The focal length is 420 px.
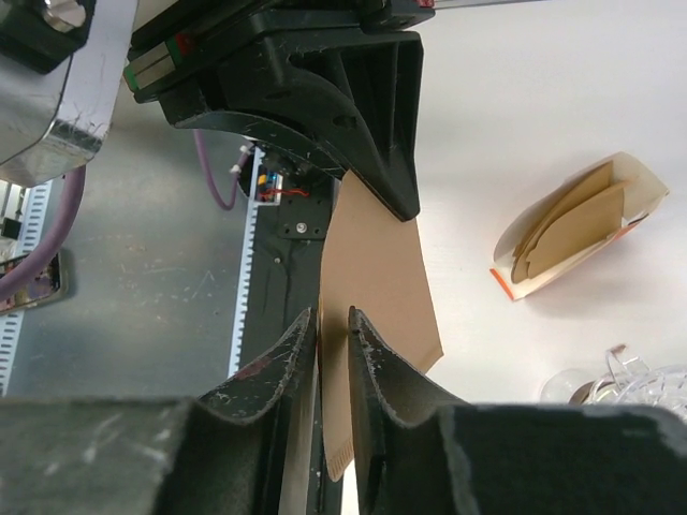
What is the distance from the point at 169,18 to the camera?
0.368 feet

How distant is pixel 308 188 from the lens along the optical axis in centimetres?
55.8

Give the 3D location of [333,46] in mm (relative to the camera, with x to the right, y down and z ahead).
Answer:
(-3, -63, 123)

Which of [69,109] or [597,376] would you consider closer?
[69,109]

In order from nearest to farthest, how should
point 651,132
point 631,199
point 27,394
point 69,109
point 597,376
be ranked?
point 69,109, point 631,199, point 597,376, point 651,132, point 27,394

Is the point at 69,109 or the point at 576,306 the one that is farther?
the point at 576,306

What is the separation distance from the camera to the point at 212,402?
0.070m

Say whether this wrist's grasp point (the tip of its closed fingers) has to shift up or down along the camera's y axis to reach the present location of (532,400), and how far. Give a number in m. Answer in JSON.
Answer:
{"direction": "down", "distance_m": 0.135}

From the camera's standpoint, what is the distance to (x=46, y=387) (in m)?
0.584

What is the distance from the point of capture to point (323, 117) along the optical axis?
13.8 cm

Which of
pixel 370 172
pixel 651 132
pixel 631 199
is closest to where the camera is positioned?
pixel 370 172

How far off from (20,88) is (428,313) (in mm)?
190

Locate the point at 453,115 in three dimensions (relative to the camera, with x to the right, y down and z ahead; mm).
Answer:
(145, -192, 551)

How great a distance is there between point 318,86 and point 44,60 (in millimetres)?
67

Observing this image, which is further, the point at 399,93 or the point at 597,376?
the point at 597,376

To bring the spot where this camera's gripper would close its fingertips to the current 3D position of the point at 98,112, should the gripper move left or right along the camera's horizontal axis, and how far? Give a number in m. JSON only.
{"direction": "left", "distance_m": 0.043}

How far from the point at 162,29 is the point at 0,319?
0.699 metres

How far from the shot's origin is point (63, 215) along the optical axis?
0.550 ft

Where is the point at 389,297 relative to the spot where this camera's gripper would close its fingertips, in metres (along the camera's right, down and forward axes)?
(0.024, -0.004, 0.040)

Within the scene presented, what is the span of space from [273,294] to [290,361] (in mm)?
456

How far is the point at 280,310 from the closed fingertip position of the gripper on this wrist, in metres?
0.399

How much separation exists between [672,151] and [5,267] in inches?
35.98

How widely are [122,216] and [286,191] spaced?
0.843 feet

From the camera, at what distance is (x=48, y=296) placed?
59.9 centimetres

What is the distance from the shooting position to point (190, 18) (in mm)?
112

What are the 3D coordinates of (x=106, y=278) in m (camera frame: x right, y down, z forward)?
(-0.341, 0.025, 0.601)

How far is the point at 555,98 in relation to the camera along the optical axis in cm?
52.7
